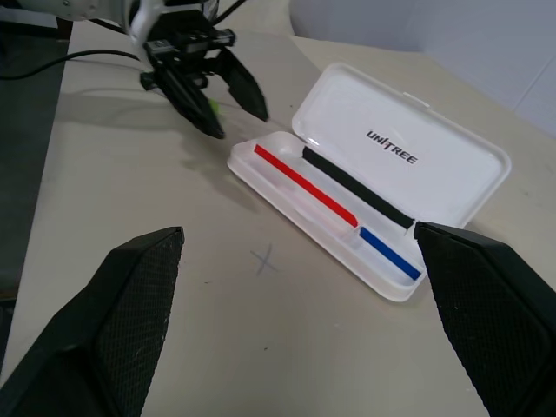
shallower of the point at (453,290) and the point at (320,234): the point at (453,290)
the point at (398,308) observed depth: 254 millimetres
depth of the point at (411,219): 279 millimetres
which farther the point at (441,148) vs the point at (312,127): the point at (312,127)
